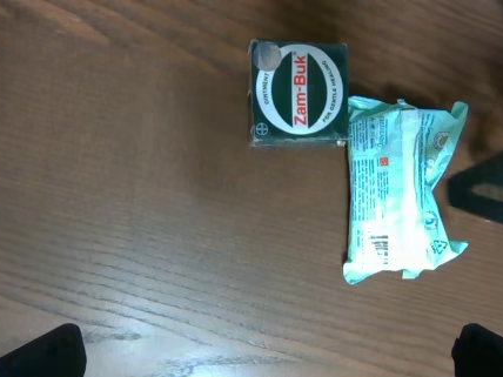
required jaw opening for the small green Zam-Buk box:
6 centimetres
estimated 3D distance, the teal packet located at x=403, y=135 to the barcode located at x=377, y=240:
7 centimetres
